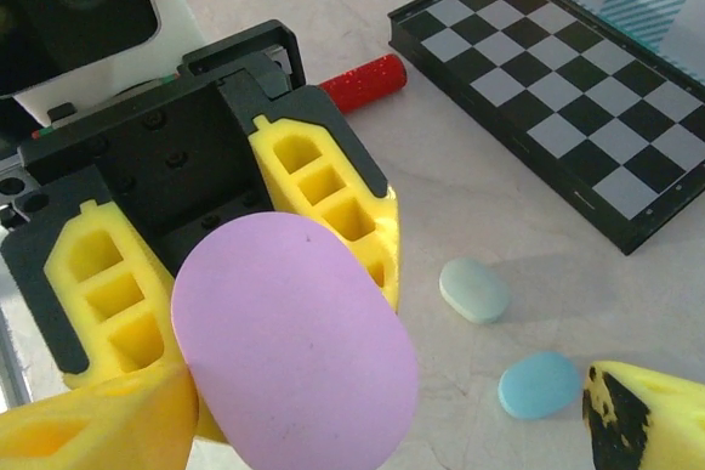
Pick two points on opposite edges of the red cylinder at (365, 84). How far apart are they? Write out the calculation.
Physical size ≈ 3.8 cm
Endpoints: (358, 67), (373, 101)
Apparent size = √((373 − 358)² + (101 − 67)²) = 37 px
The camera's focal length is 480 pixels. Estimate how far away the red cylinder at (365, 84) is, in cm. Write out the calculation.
Distance = focal length × physical size / apparent size = 480 × 3.8 / 37 = 49.3 cm
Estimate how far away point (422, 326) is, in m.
0.398
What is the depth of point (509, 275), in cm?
41.9
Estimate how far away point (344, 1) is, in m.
0.622
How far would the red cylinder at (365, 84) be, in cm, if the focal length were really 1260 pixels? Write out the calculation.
Distance = focal length × physical size / apparent size = 1260 × 3.8 / 37 = 129.4 cm
